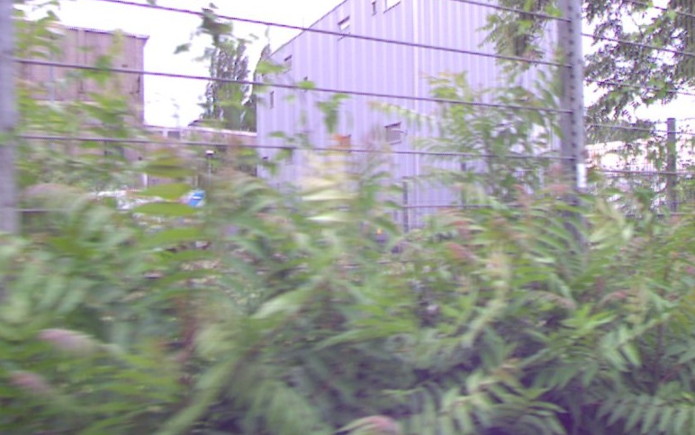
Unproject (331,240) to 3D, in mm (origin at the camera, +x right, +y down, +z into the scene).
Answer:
(-56, 78, 3132)

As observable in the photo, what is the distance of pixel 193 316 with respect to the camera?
24.2 ft

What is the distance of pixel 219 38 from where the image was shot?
284 cm

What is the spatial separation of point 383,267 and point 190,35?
1.09m

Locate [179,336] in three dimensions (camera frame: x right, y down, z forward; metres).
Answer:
(-1.74, 1.18, 9.34)

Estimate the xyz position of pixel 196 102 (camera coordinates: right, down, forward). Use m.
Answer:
(-0.47, -0.35, 2.81)

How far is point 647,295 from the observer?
14.6ft

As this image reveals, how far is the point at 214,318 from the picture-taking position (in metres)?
7.40

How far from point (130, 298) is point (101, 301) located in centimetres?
74

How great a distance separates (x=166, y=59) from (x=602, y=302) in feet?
10.1

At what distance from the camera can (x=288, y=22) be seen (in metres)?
3.03

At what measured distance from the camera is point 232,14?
114 inches

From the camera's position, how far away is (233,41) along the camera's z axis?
286 cm

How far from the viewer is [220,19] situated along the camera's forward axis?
2.84 metres

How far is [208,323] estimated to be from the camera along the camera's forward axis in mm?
7388
